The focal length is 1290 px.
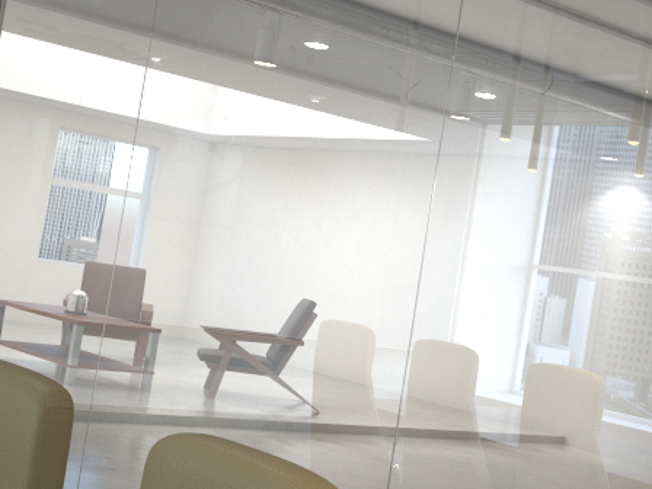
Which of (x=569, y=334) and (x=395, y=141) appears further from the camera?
(x=395, y=141)

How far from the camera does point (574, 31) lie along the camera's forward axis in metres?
3.80

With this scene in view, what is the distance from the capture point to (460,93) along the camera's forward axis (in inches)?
163

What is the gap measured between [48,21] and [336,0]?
94.1 inches

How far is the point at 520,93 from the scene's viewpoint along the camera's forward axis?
12.9 ft

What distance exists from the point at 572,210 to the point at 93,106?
305 centimetres

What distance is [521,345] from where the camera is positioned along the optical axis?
3799 mm

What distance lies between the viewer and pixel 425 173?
423 cm

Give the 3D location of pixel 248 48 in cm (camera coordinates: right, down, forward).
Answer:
(-31, -78, 516)

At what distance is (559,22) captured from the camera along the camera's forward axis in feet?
12.6

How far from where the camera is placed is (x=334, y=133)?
465 cm

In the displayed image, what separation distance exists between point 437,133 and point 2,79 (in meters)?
3.51

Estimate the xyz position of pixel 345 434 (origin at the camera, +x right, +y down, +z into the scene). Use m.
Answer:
(0.07, 0.64, 4.37)

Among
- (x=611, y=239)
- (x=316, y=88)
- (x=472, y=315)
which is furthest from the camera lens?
(x=316, y=88)

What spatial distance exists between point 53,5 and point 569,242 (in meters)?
3.78

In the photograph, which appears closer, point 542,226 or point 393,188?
point 542,226

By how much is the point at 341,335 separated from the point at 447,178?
70cm

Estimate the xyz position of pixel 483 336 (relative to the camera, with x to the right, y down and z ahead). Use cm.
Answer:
(48, 28, 393)

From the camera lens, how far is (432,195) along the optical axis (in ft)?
13.7

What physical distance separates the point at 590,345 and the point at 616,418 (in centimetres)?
22

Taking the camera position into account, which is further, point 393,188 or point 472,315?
point 393,188

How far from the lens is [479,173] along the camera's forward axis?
4.04 meters

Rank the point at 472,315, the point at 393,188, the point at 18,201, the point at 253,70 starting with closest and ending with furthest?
1. the point at 472,315
2. the point at 393,188
3. the point at 253,70
4. the point at 18,201
